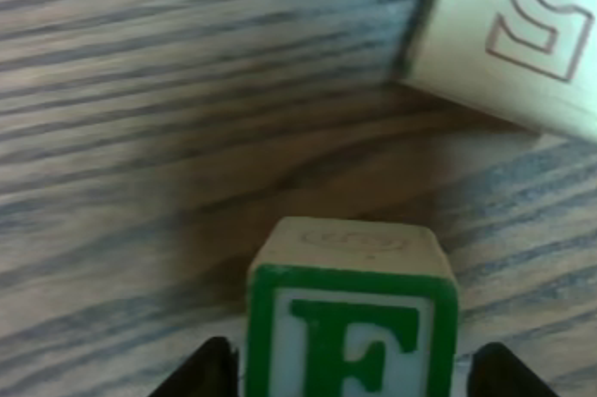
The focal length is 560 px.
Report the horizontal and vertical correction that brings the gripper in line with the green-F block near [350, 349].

left 0.3 cm; up 1.4 cm

